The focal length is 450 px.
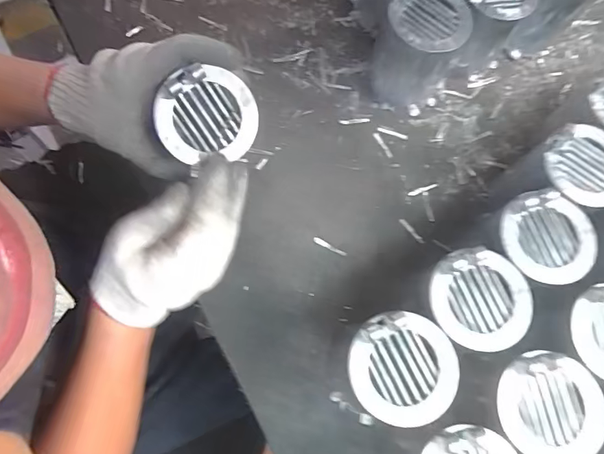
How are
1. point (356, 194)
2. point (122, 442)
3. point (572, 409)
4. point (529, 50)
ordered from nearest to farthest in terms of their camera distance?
1. point (572, 409)
2. point (122, 442)
3. point (356, 194)
4. point (529, 50)

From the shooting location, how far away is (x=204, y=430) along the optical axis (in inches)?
23.45

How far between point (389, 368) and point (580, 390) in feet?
0.533

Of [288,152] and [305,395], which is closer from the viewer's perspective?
[305,395]

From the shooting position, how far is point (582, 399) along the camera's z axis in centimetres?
37.3

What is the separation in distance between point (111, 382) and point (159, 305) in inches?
3.66

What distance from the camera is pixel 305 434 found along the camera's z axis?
1.463 feet

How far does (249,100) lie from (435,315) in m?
0.247

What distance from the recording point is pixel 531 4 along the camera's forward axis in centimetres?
48.9

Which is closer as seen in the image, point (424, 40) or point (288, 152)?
point (424, 40)

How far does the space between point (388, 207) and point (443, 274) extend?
0.476ft

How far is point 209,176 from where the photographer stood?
13.70 inches

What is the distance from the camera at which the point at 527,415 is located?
364 mm

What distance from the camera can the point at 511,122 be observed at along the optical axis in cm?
57.2

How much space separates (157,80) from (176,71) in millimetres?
18

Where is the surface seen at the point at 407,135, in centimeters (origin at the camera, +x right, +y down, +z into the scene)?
(13.0, -11.1, 55.4)

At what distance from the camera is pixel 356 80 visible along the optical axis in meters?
0.563

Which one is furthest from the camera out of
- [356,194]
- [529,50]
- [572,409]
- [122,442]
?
[529,50]

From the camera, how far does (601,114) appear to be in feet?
1.522

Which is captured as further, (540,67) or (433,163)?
(540,67)

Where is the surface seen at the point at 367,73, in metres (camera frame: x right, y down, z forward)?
(0.082, -0.191, 0.565)

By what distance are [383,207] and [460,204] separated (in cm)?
9.4

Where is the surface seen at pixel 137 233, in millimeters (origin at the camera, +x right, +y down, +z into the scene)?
(-129, 5, 355)
